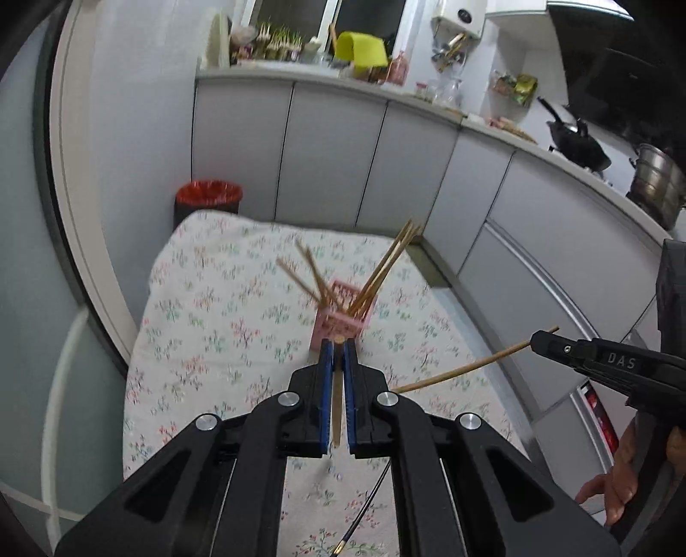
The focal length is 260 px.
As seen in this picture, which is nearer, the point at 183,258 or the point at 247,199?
the point at 183,258

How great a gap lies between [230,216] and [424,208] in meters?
1.048

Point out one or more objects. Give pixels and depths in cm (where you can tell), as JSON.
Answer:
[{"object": "floral tablecloth", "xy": [205, 309], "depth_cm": 43.4}, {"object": "red-lined bin", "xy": [208, 197]}, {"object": "bamboo chopstick", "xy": [338, 397]}, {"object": "pink perforated holder", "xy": [339, 325], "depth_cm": 37.4}]

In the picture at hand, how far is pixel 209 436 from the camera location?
0.061m

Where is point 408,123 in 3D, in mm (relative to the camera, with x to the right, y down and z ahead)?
(313, -726, 1010)

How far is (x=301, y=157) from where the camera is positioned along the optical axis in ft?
3.401

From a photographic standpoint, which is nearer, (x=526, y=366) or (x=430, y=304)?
(x=430, y=304)

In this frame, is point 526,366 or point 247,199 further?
point 247,199

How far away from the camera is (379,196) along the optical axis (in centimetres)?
124.1

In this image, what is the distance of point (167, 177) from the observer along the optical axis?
702 mm

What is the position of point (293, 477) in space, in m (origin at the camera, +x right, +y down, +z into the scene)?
(-0.057, 0.242, 0.262)

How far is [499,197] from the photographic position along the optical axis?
34.58 inches

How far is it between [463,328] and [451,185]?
0.698 metres

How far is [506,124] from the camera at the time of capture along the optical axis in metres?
1.177

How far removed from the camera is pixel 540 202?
2.266 ft

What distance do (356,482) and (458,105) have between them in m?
1.909

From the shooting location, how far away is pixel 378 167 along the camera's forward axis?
44.76 inches

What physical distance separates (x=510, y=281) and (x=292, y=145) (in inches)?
40.68
